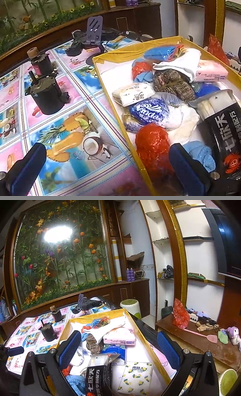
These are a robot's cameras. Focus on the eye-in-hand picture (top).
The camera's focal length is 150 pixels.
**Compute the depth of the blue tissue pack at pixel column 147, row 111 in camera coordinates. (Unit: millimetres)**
About 178 millimetres from the camera.

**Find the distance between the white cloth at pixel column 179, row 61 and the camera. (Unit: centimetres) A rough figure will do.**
I'd say 22 centimetres.

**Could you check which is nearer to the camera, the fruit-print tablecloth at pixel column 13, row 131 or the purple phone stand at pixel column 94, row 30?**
That would be the fruit-print tablecloth.

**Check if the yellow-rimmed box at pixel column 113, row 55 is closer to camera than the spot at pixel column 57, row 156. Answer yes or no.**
No.

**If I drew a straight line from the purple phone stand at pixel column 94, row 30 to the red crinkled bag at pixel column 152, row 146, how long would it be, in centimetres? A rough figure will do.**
Around 34 centimetres, point to point.

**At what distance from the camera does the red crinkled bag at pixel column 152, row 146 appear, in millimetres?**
Somewhere near 139 millimetres.

